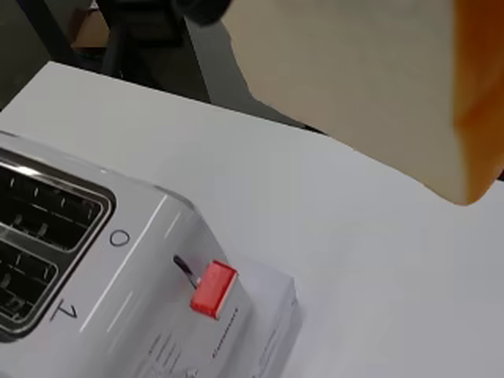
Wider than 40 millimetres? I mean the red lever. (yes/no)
No.
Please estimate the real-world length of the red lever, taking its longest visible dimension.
36 millimetres.
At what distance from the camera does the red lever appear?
323 millimetres.
